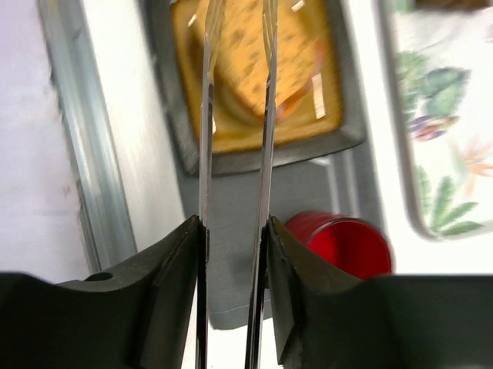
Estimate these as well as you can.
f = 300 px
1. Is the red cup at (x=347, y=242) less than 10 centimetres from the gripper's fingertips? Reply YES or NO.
NO
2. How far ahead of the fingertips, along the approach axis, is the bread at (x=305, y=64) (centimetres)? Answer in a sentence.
The approach depth from the fingertips to the bread at (x=305, y=64) is about 22.4 centimetres.
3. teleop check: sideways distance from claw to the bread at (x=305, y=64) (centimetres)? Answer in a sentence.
Measured left/right from the fingertips, the bread at (x=305, y=64) sits 6.7 centimetres to the right.
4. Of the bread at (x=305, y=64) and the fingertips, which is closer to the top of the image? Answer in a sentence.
The bread at (x=305, y=64) is closer to the top edge than the fingertips.
